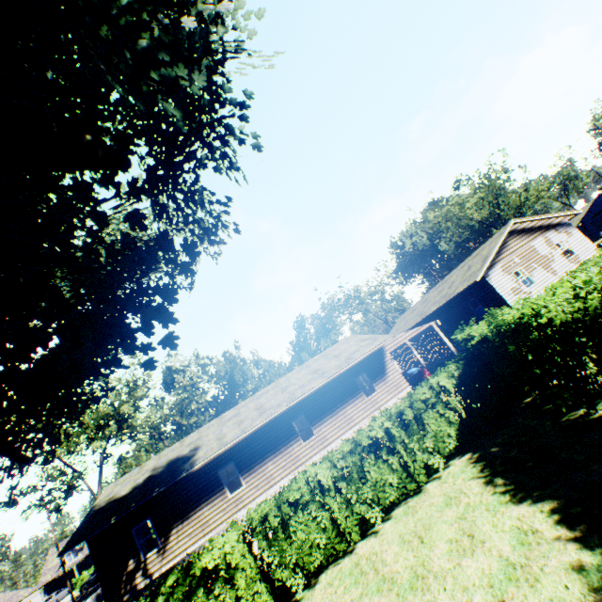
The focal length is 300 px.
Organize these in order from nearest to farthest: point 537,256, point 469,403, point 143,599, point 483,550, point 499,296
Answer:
point 483,550, point 143,599, point 469,403, point 499,296, point 537,256

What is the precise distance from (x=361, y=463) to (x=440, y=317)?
21.9 metres

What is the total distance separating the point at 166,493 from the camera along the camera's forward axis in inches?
666

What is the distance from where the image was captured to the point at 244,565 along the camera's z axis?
7941 millimetres

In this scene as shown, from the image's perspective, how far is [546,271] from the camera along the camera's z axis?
22250 millimetres

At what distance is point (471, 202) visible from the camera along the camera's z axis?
64.1 m

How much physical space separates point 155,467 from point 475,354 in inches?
786

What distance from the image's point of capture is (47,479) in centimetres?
2500

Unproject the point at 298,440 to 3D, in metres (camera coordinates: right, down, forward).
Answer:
(-0.15, 8.64, 18.62)

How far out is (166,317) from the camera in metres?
10.2

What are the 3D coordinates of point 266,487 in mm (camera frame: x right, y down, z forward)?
(-1994, 10846, 17484)

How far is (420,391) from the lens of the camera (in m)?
10.1

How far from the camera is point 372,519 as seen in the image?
8336 millimetres

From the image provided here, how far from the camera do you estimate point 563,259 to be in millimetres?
22859

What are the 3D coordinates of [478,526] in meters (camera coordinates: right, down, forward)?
(3.64, 4.62, 6.17)

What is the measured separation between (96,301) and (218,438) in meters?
10.5

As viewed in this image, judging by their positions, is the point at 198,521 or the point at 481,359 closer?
the point at 481,359

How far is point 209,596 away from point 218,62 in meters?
14.4

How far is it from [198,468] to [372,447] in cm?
1286

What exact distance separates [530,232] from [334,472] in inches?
972

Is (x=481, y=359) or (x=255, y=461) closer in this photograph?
(x=481, y=359)

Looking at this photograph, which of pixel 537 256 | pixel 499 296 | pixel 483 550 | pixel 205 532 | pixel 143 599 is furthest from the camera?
pixel 537 256

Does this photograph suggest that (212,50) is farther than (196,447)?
No
